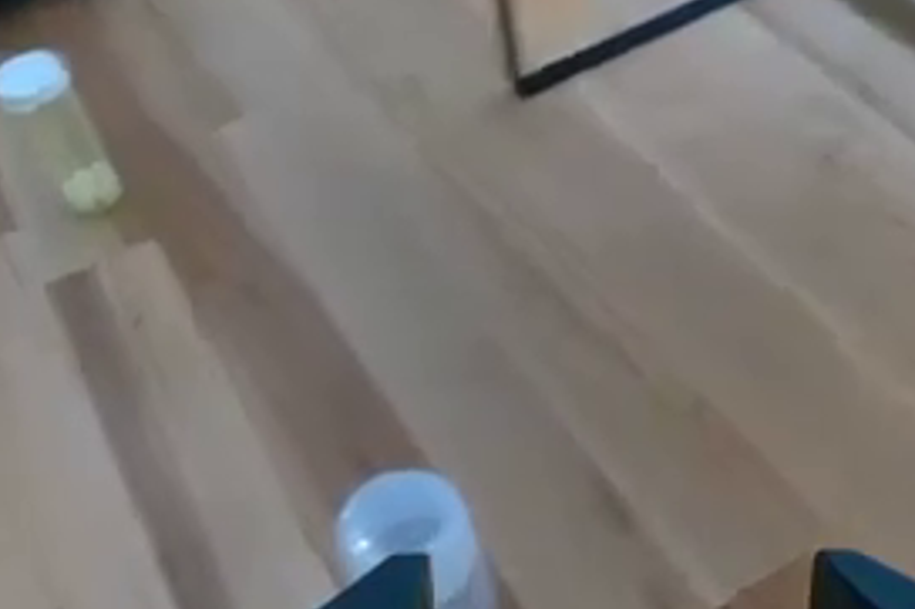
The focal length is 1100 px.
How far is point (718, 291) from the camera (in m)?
0.375
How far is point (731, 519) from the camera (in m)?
0.322
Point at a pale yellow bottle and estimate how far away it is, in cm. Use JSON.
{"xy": [31, 82], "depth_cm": 39.0}
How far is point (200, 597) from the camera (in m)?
0.324
